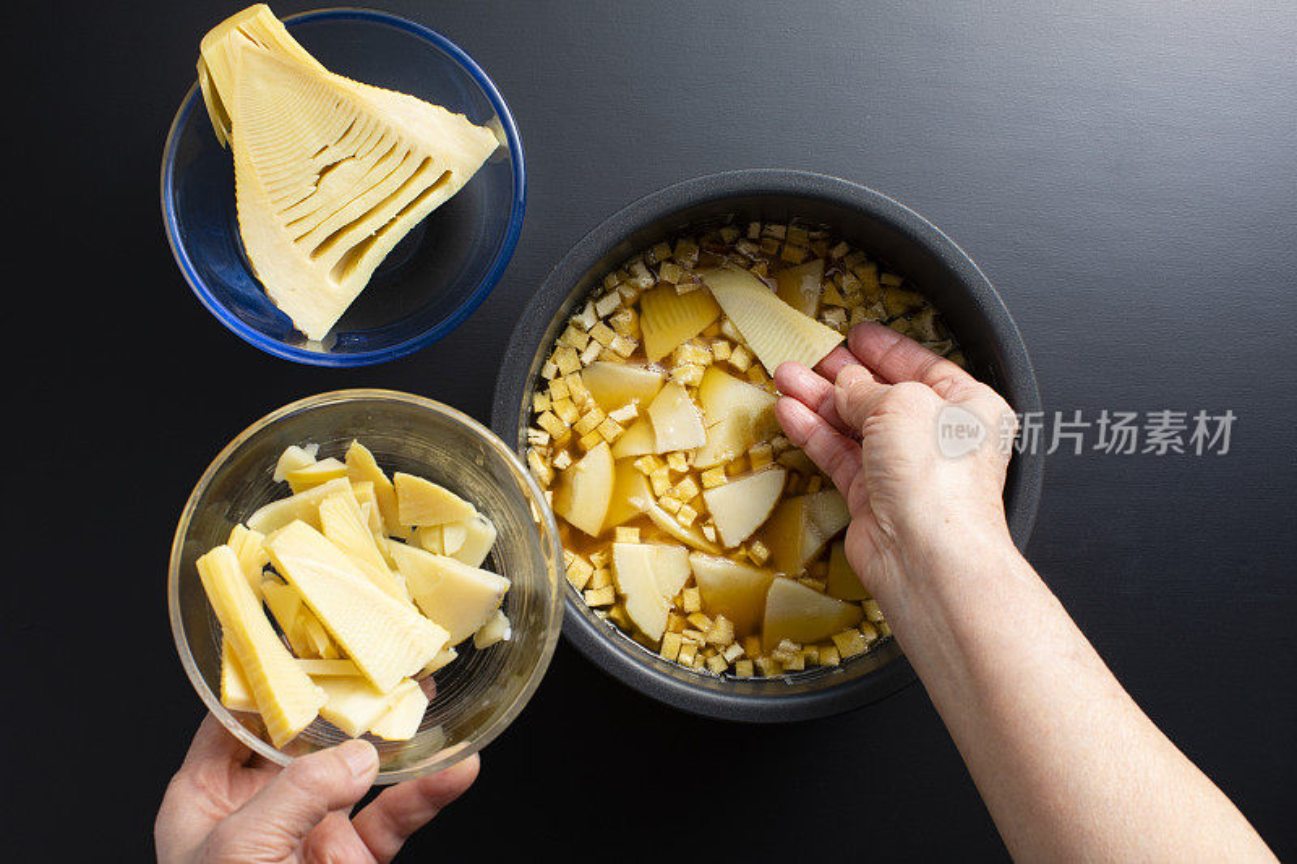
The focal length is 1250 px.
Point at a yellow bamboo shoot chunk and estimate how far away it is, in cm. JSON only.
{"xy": [258, 649], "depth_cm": 44.4}
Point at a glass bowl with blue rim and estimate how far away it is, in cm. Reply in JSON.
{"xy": [415, 265], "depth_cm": 56.3}
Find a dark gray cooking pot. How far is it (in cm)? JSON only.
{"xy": [866, 234], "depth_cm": 54.1}
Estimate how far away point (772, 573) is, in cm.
54.4
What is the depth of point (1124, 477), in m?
0.616
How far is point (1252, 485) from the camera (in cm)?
62.3
